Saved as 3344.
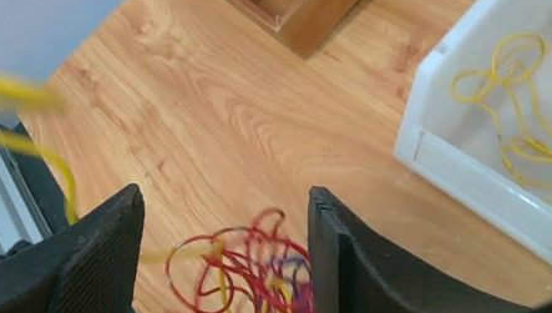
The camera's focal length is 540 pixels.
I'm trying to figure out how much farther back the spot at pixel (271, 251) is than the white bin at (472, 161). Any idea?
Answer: About 7.6 centimeters.
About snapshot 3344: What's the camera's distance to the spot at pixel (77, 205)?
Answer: About 48.2 centimeters.
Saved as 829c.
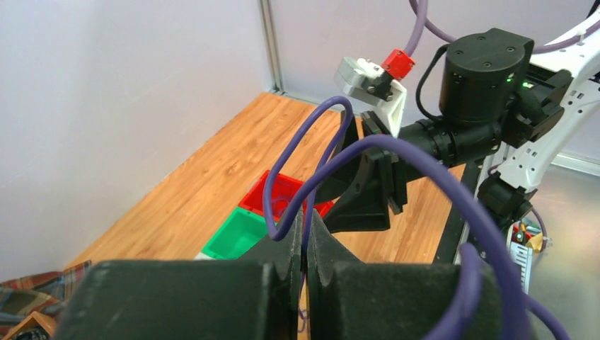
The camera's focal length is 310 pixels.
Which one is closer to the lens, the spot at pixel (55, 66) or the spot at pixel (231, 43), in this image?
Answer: The spot at pixel (55, 66).
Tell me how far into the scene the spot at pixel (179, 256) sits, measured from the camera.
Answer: About 67.8 centimeters.
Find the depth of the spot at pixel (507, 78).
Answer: About 24.0 centimeters.
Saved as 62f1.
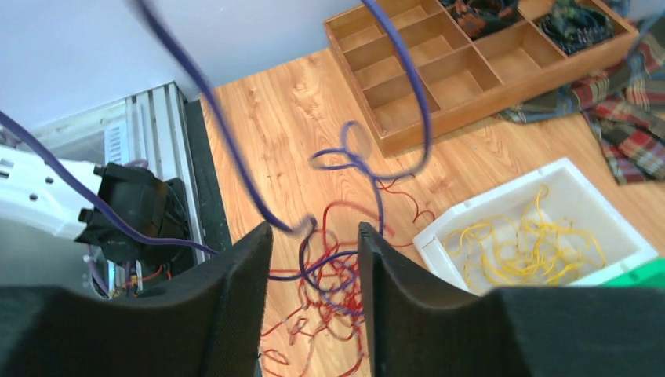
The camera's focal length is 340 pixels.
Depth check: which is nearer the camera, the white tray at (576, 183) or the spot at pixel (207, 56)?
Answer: The white tray at (576, 183).
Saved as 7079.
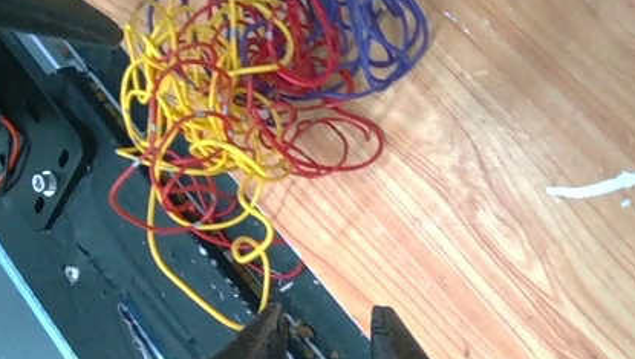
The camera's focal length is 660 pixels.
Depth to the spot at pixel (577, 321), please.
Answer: About 22.4 centimeters.
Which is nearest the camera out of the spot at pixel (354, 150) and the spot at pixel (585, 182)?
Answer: The spot at pixel (585, 182).
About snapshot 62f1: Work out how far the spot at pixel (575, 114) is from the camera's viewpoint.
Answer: About 47.1 centimeters.
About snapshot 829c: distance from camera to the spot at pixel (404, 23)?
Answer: About 78.1 centimeters.
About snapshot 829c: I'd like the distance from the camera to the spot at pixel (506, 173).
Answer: About 54.8 centimeters.
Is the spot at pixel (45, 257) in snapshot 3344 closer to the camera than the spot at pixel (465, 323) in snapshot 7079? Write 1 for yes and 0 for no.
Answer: 1
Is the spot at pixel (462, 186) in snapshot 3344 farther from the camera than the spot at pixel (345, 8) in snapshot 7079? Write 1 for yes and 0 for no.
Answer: 1
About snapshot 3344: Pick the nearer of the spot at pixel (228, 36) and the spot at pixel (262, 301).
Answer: The spot at pixel (262, 301).
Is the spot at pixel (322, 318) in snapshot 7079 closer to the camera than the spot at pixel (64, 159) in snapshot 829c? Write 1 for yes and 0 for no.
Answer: 1
